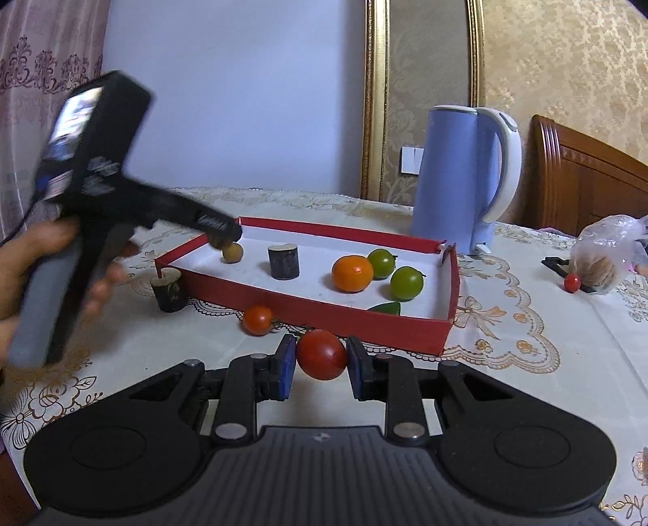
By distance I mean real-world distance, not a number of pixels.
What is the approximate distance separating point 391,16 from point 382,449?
1122 mm

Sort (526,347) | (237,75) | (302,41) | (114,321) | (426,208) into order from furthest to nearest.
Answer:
(237,75), (302,41), (426,208), (114,321), (526,347)

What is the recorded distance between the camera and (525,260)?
0.424 meters

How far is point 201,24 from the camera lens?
33.35 inches

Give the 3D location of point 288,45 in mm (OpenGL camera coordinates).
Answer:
(-116, 815, -872)

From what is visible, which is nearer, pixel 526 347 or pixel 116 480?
pixel 116 480

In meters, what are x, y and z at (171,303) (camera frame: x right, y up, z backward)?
(-0.148, -0.033, -0.274)

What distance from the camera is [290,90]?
3.101ft

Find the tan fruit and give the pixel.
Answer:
[232, 252]

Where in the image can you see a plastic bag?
[604, 259]

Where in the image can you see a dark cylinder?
(284, 262)

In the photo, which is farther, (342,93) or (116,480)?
(342,93)

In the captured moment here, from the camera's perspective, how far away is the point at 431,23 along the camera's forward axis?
70.4 cm

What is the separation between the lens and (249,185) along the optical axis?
110.6 centimetres

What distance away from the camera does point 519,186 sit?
0.910m

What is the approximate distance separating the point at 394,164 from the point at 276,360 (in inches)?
37.12

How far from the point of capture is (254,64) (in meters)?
0.915

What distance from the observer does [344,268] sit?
1.030 feet

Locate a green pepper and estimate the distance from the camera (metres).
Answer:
(387, 308), 0.244 metres

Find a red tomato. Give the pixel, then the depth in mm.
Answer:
(322, 354), 126 mm

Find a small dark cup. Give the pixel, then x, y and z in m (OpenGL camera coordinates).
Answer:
(170, 292), at (-0.146, -0.022, -0.270)

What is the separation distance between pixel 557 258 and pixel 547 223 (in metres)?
0.561

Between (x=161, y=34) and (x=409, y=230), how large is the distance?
1.310 metres
